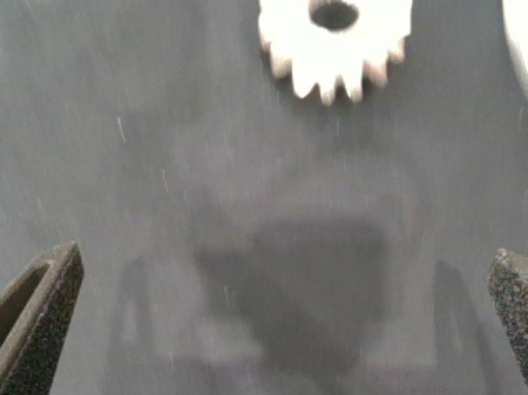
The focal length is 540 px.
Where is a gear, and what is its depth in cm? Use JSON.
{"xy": [334, 22], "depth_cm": 17.0}
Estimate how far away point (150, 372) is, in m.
0.185
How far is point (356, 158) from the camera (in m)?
0.177
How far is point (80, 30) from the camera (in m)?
0.175
